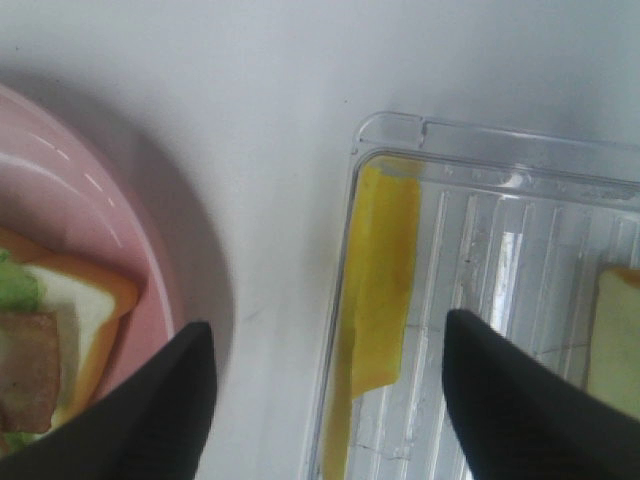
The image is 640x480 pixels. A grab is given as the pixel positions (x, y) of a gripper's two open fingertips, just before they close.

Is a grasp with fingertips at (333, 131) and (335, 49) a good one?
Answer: No

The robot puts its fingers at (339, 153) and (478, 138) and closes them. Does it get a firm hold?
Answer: No

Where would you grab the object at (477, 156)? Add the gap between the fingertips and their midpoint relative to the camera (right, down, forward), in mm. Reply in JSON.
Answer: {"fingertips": [[429, 196], [446, 102]], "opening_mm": 33, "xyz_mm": [41, -25, 174]}

